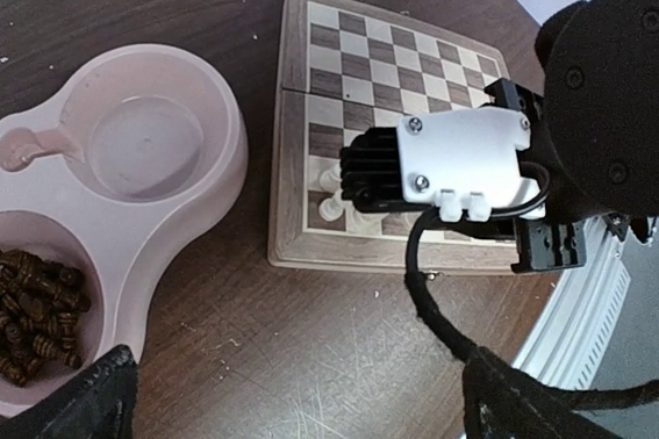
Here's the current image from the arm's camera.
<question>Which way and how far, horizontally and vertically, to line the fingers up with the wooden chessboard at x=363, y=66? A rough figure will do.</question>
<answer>2 inches to the right, 1 inch up.</answer>
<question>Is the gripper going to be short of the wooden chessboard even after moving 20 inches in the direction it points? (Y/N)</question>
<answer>N.</answer>
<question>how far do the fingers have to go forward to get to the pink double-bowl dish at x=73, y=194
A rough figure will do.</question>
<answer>5 inches.</answer>
